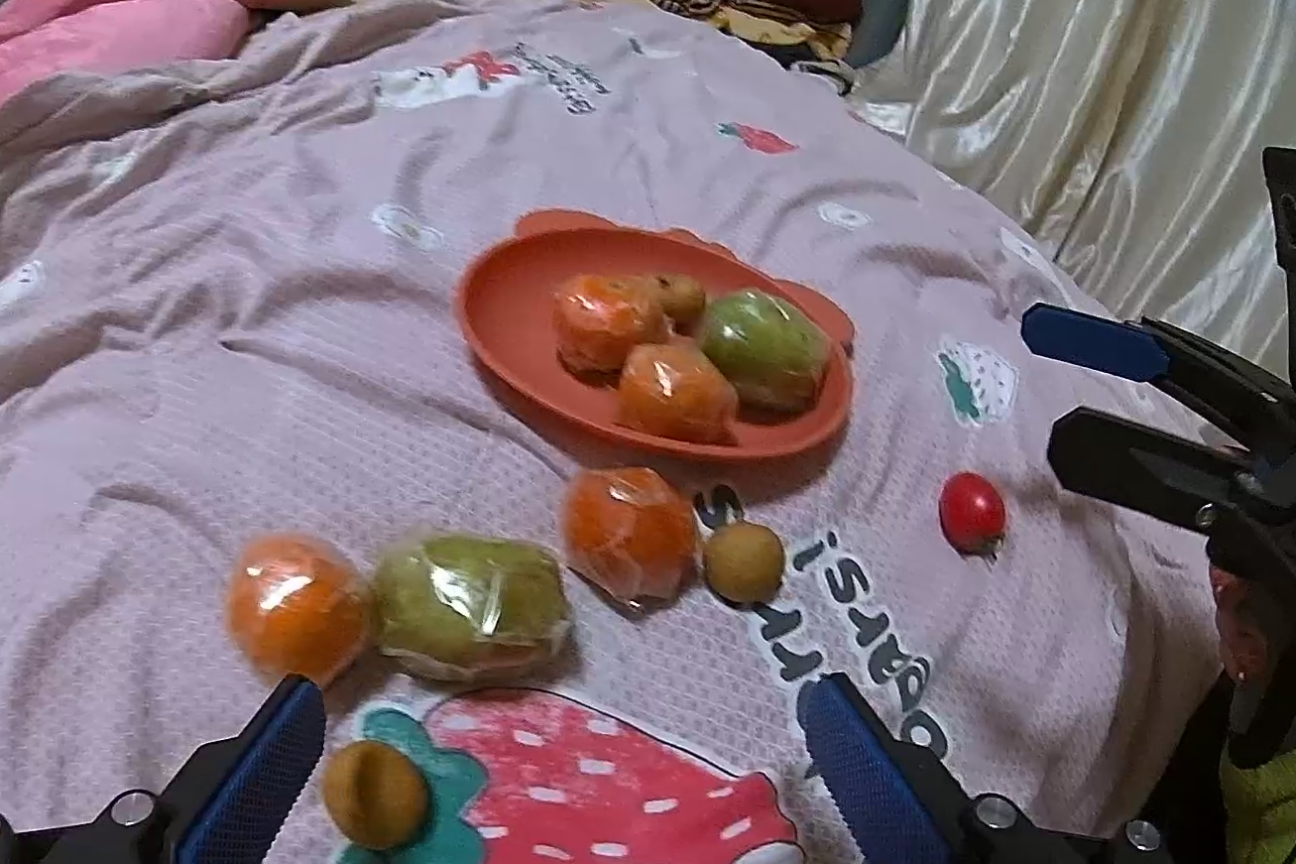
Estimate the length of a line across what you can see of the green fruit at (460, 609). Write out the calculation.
True span ≈ 5.0 cm
Opposite edges: (372, 619), (566, 598)
Span in pixels = √((566 - 372)² + (619 - 598)²) = 195 px
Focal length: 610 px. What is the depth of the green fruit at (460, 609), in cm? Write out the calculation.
Distance from the camera = focal length · true span / span in pixels = 610 · 5.0 / 195 = 15.6 cm
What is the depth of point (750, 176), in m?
0.329
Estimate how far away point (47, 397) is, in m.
0.191
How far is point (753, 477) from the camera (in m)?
0.209
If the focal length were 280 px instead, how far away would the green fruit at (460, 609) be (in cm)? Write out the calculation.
Distance from the camera = focal length · true span / span in pixels = 280 · 5.0 / 195 = 7.2 cm
